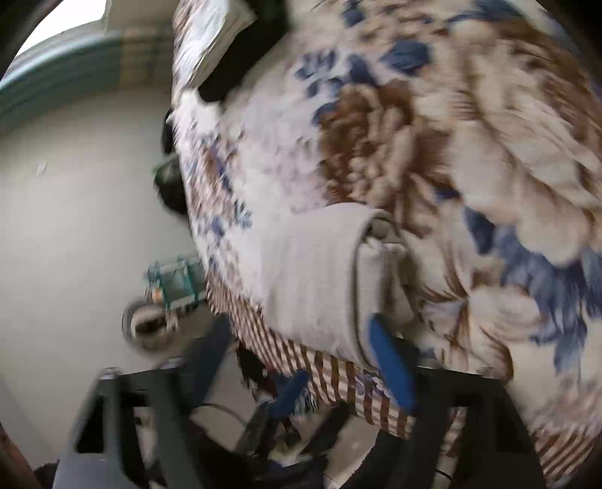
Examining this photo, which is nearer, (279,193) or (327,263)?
(327,263)

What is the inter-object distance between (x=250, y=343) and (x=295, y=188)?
49.2cm

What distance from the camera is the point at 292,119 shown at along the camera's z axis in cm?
26.5

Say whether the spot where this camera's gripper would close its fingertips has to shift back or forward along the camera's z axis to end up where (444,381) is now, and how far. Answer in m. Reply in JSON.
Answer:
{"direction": "back", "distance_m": 0.065}

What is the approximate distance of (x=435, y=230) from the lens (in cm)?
16.8

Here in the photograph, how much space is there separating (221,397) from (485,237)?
94.30 inches

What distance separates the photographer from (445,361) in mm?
178

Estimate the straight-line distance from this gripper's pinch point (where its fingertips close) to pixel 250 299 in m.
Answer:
0.393

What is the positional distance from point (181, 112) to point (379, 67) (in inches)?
34.01

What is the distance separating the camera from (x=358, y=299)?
0.588ft

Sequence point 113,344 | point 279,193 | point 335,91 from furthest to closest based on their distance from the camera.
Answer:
point 113,344
point 279,193
point 335,91

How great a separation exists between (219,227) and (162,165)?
4.750ft

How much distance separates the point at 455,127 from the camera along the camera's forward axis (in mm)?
128

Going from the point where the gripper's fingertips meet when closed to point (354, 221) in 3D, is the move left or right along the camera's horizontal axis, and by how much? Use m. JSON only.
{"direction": "right", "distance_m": 0.048}

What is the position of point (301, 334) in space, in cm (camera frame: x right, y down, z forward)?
(0.6, 9.1, 25.0)

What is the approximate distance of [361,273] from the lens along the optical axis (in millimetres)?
176

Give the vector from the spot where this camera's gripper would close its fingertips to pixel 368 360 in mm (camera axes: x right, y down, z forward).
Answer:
(61, 58, 52)

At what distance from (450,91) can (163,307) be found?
6.199 ft

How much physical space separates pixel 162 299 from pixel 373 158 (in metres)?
1.712

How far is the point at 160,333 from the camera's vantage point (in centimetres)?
152.0

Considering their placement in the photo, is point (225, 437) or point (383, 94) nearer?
point (383, 94)

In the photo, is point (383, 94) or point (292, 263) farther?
point (292, 263)

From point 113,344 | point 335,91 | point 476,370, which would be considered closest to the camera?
point 476,370

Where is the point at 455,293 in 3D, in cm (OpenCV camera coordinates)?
(13.6, 3.5, 16.3)

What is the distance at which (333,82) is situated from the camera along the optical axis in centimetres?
20.1

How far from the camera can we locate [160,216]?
1.851 m

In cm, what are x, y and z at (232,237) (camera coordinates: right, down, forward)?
(-14.3, -3.5, 50.0)
